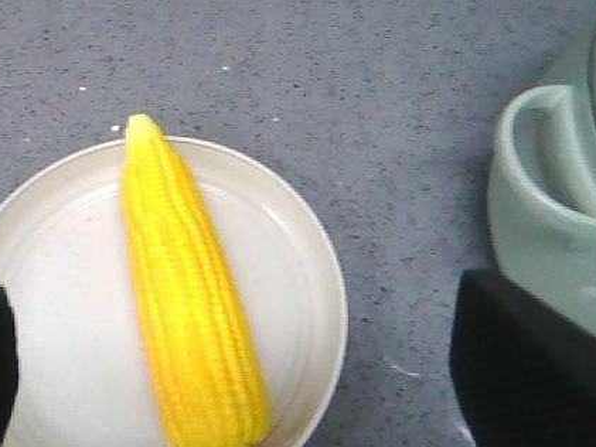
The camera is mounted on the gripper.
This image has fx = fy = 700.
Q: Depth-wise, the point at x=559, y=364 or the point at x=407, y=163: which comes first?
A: The point at x=559, y=364
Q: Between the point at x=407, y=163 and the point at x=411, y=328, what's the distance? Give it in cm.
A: About 10.5 cm
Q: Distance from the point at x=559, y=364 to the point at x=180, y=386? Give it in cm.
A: About 24.5 cm
